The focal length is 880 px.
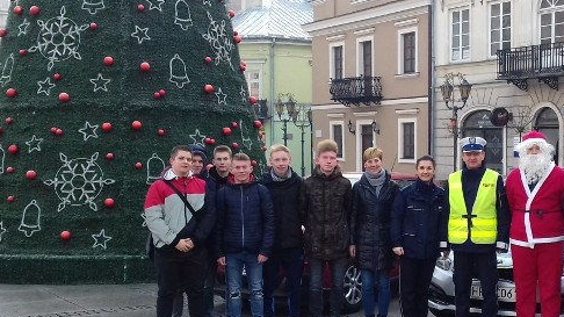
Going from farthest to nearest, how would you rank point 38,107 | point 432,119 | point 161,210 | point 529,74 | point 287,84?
point 287,84, point 432,119, point 529,74, point 38,107, point 161,210

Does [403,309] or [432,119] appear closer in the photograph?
[403,309]

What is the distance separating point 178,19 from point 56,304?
175 inches

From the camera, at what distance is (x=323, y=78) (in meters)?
42.0

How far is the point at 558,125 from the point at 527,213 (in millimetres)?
23120

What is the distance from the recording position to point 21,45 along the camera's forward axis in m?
12.7

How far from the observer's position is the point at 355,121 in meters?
39.6

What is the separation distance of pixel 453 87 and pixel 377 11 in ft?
23.8

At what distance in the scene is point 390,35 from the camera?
36872 mm

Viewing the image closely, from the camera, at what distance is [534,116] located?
30.4 m

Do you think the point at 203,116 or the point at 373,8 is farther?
the point at 373,8

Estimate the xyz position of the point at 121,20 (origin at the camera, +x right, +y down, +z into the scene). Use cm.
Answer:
(-219, -188, 1237)

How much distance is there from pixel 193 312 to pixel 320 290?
1.26 meters

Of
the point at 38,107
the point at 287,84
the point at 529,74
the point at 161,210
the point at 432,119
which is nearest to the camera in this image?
the point at 161,210

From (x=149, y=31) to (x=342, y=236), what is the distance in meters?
5.31

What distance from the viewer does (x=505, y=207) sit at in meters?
7.97

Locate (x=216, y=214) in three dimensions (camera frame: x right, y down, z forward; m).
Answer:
(-0.61, 0.52, 8.33)

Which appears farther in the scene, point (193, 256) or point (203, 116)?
point (203, 116)

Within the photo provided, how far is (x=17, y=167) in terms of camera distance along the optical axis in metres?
12.3

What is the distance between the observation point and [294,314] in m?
8.72

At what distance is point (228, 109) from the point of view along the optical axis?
12.8m

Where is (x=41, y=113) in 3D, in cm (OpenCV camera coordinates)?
(-324, -61, 1228)

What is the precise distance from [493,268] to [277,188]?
2.20 metres
